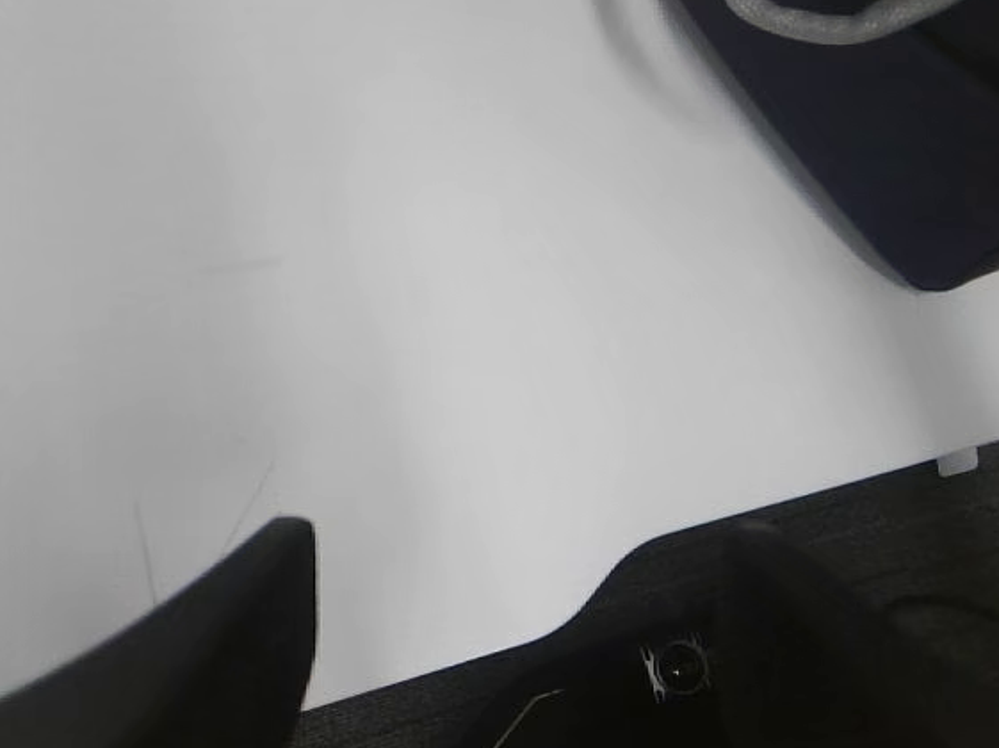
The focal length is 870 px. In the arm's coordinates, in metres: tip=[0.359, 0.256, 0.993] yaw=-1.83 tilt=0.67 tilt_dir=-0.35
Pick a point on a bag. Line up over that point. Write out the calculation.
Bag: at (901, 138)
Where the gripper would land: (470, 639)
Offset right in the image ~ 0.172 m
Offset up in the image ~ 0.202 m
Image right, in the arm's axes = (cos(yaw), sin(yaw)) = (cos(-1.83), sin(-1.83)) = (-0.256, -0.967)
Image up, in the arm's axes = (-sin(yaw), cos(yaw)) = (0.967, -0.256)
Move = offset right * image right + offset up * image up = 0.172 * (-0.256, -0.967) + 0.202 * (0.967, -0.256) = (0.151, -0.218) m
Goal = tip + move = (0.359, 0.256) + (0.151, -0.218) = (0.510, 0.038) m
Distance to move = sqrt(0.151**2 + (-0.218)**2) = 0.265 m
Already lined up (within 0.02 m)? 0.265 >= 0.02, so no
